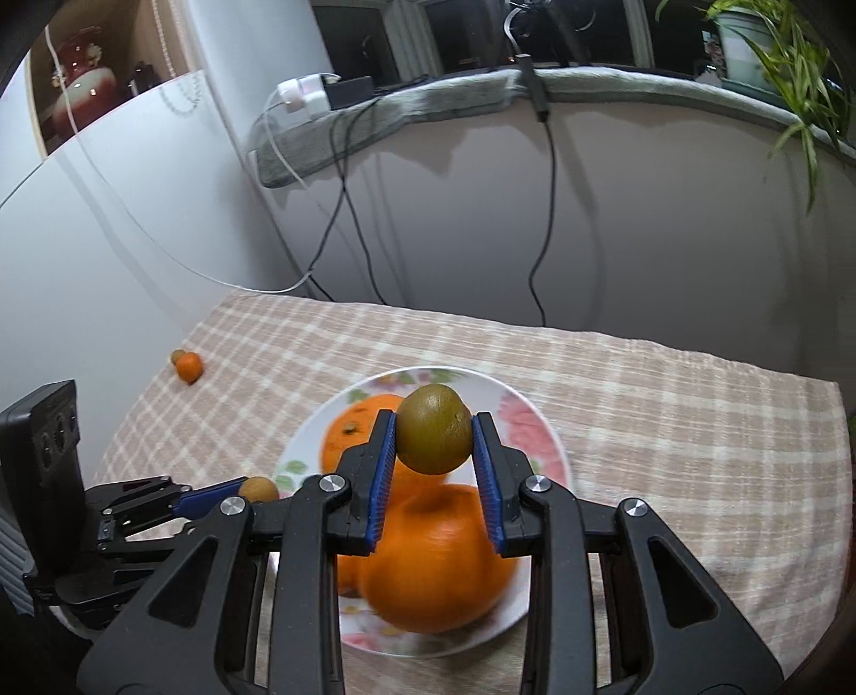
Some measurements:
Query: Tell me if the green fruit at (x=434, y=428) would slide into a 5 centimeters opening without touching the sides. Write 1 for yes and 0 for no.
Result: 1
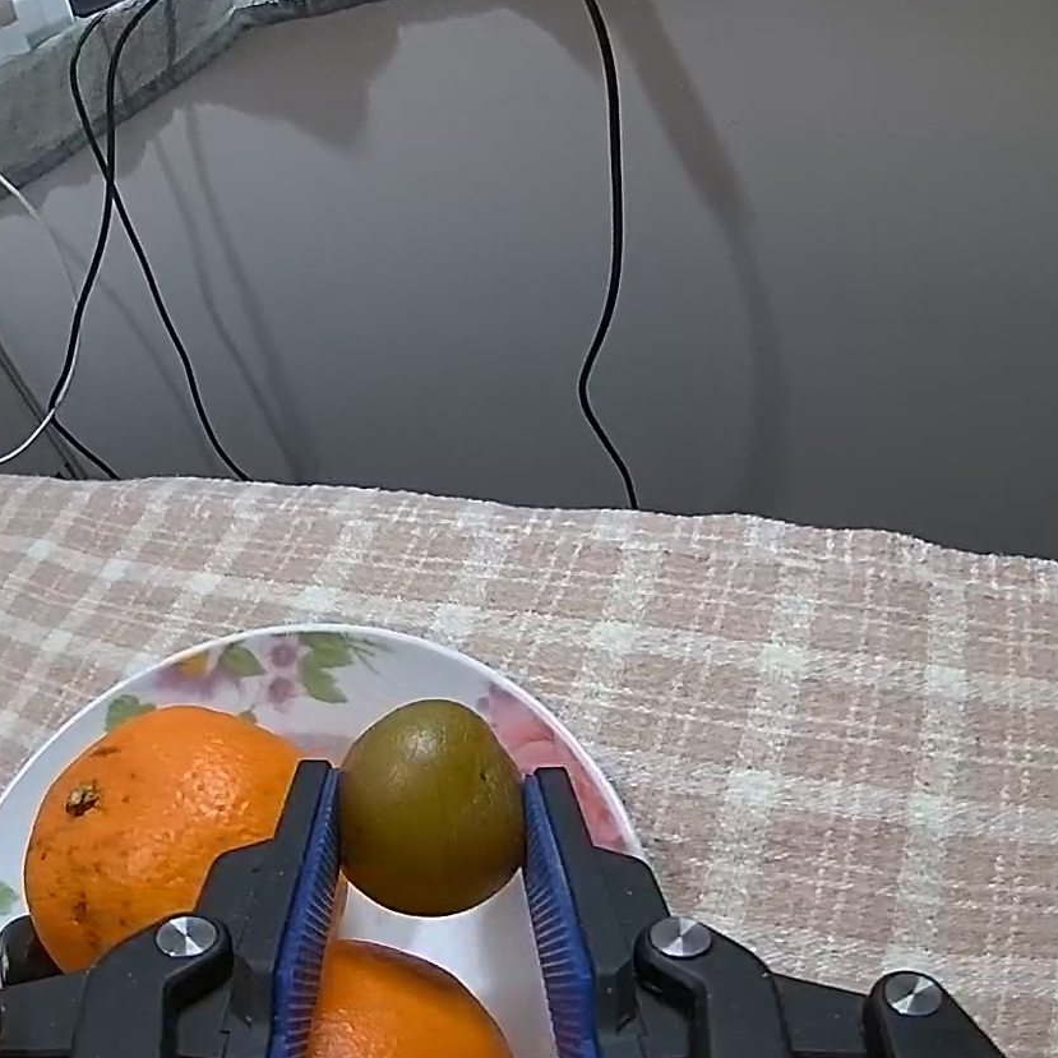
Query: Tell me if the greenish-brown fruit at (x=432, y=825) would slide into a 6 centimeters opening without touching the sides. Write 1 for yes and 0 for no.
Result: 1
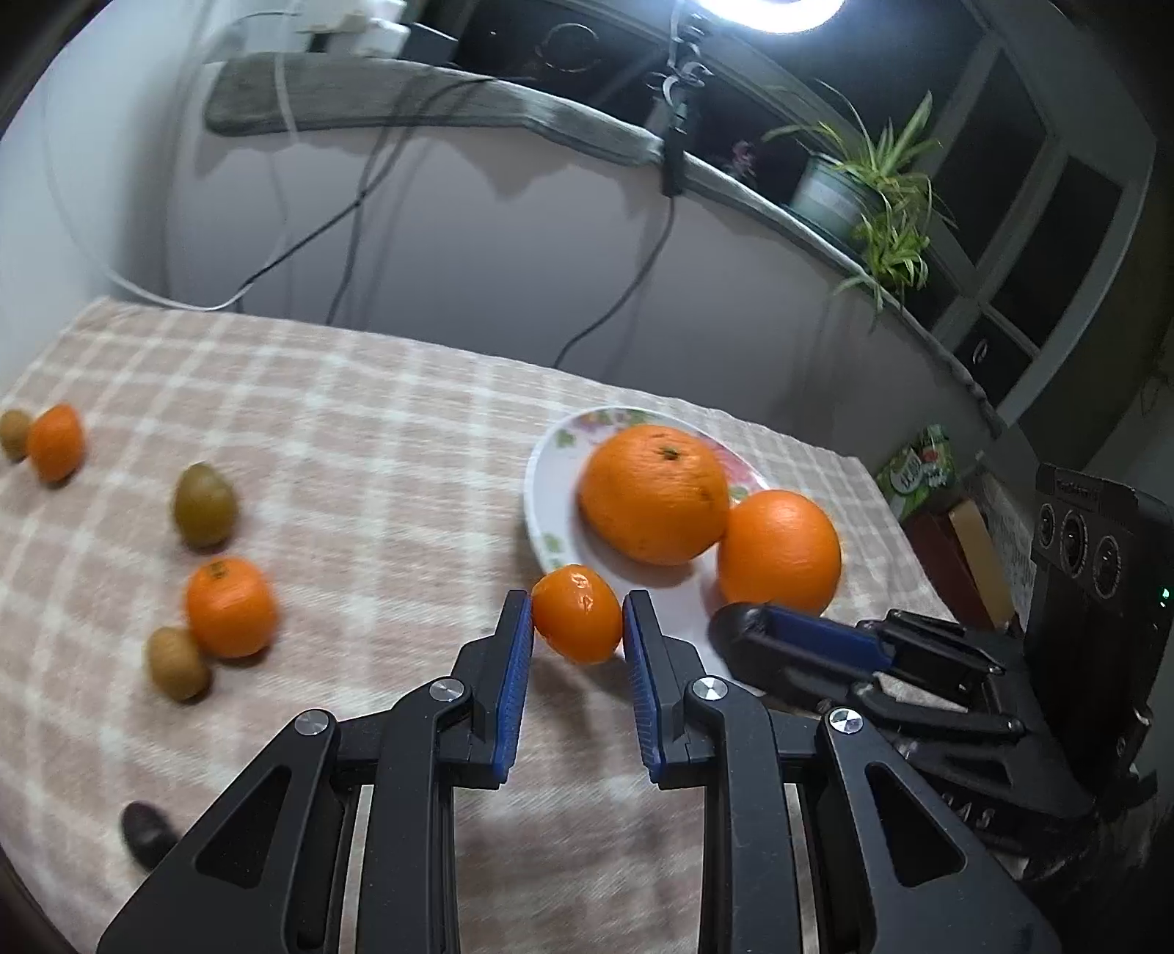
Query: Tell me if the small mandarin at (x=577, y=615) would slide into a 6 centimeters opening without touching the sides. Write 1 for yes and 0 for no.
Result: 1
